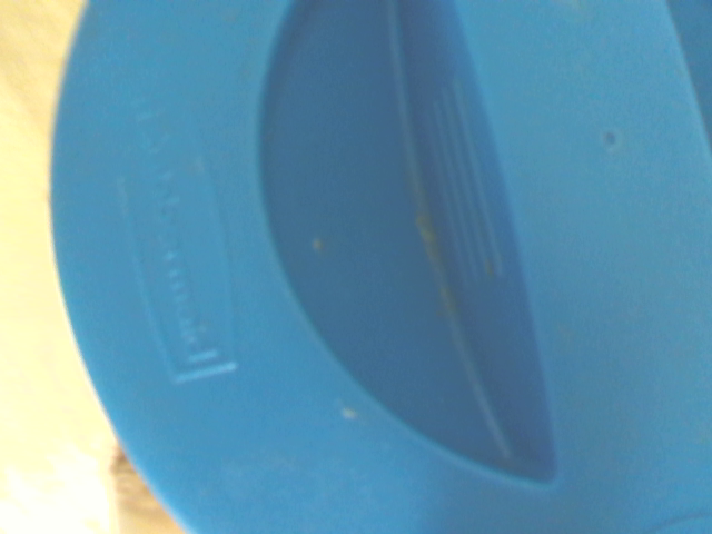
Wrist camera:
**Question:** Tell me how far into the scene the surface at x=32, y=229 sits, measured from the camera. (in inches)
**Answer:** Approximately 17.5 inches.

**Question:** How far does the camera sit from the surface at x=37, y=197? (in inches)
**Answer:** Approximately 17.1 inches.

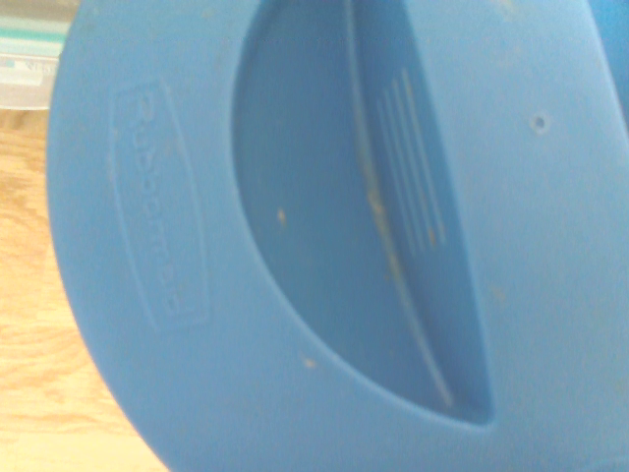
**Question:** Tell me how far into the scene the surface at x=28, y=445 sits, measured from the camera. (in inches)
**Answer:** Approximately 11.7 inches.

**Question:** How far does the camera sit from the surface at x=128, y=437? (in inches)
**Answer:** Approximately 12.0 inches.

